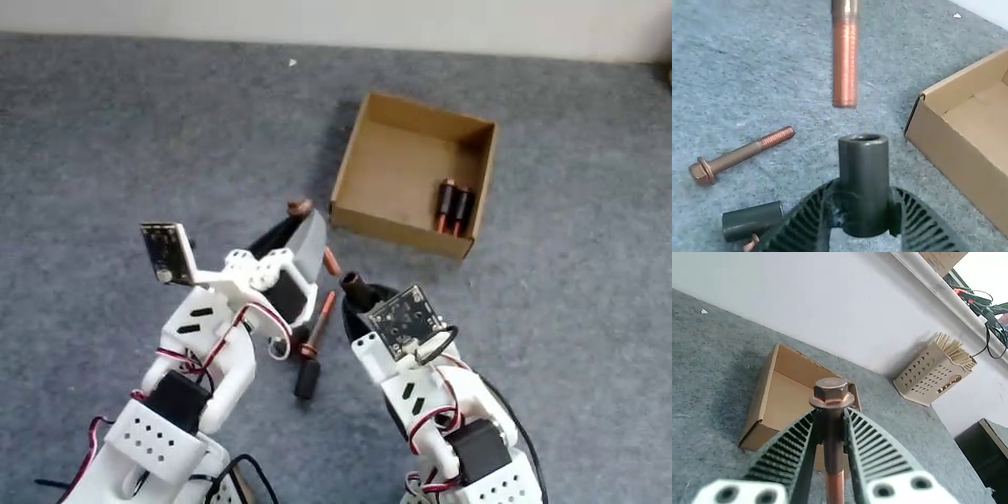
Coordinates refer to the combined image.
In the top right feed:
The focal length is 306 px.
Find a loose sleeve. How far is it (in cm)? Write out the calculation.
Position in the image: (753, 221)
Endpoints: (749, 207), (755, 233)
Apparent size = √((755 − 749)² + (233 − 207)²) = 27 px
Actual size ≈ 1.7 cm
Distance from the camera = focal length × actual size ÷ apparent size = 306 × 1.7 ÷ 27 = 19.3 cm
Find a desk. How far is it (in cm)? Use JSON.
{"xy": [740, 69], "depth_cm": 27.8}
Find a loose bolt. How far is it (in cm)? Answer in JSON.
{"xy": [740, 153], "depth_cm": 21.5}
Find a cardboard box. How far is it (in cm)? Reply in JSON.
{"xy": [964, 145], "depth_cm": 21.5}
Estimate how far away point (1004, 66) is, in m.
0.318
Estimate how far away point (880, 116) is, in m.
0.277
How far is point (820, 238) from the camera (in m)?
0.093
